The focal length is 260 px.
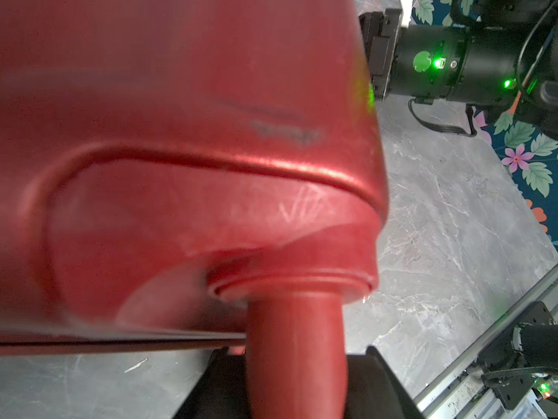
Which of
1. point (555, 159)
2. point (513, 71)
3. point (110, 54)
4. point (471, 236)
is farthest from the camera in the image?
point (555, 159)

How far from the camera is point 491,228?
1.494 feet

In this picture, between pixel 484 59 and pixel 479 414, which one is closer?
pixel 484 59

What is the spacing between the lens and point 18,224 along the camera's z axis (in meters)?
0.049

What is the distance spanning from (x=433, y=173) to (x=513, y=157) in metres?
0.258

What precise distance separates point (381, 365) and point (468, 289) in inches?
16.84

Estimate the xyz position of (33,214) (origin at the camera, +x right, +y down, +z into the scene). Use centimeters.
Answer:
(-4.3, 0.1, 4.9)

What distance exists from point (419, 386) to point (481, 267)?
9.14 inches

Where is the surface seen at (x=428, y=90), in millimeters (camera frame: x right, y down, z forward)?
(139, -103, 226)

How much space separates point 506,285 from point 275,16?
559 mm

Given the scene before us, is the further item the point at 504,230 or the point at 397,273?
the point at 504,230

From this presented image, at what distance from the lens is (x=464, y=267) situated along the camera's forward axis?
0.400 metres

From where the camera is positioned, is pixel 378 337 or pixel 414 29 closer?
pixel 414 29

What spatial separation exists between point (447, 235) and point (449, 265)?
51mm

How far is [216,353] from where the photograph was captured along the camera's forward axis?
0.258 feet

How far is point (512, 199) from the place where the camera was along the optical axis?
50.8 cm

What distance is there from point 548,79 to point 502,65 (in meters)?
0.032

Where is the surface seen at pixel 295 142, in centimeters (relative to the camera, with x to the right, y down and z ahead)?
(0.3, -1.3, 5.2)

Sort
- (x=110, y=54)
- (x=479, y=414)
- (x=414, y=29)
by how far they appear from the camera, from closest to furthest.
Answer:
(x=110, y=54)
(x=414, y=29)
(x=479, y=414)

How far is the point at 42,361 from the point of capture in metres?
0.230

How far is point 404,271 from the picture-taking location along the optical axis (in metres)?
0.364

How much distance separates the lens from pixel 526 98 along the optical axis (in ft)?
0.600

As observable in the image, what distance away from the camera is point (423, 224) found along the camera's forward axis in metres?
0.410
